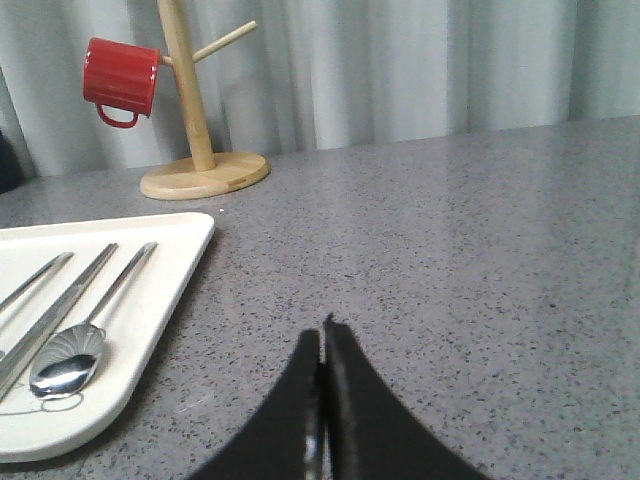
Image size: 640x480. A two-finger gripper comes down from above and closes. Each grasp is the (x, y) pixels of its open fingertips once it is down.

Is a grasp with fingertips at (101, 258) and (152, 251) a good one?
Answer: No

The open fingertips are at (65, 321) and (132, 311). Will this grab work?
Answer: Yes

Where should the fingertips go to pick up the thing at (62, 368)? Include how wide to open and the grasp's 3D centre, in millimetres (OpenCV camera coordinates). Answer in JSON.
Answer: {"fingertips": [[86, 309], [128, 303]], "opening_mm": 28, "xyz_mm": [-139, 52, 329]}

